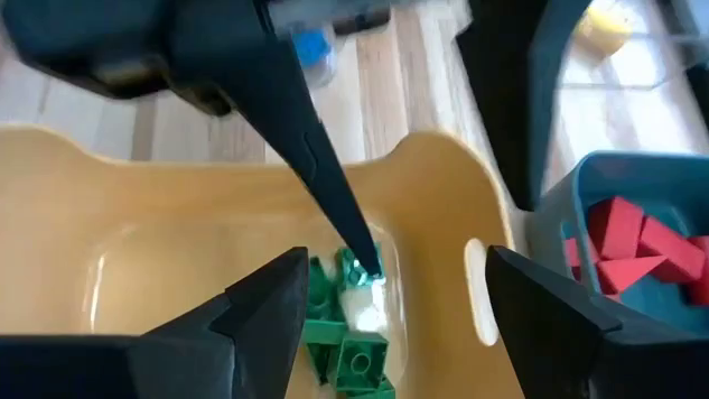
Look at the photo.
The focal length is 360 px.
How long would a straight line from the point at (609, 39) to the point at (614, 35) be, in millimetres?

approximately 6 millimetres

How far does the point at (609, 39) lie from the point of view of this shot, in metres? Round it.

approximately 0.41 metres

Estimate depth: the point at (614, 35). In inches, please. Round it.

approximately 16 inches

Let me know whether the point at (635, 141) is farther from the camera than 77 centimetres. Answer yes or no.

no

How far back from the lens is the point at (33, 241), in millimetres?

approximately 209 millimetres

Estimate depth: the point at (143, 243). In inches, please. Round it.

approximately 11 inches

